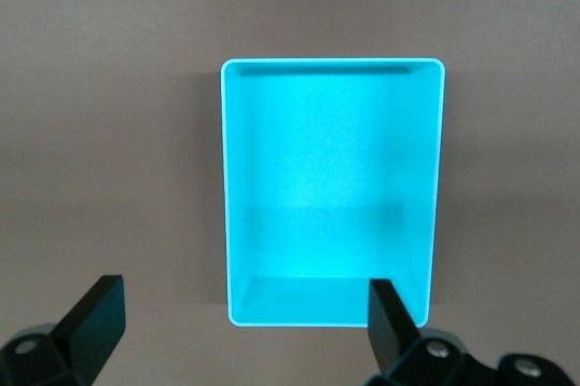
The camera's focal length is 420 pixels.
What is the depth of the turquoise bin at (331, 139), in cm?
51.7
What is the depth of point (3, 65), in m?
0.562
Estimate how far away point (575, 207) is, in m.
0.567
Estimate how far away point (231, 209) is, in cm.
50.1
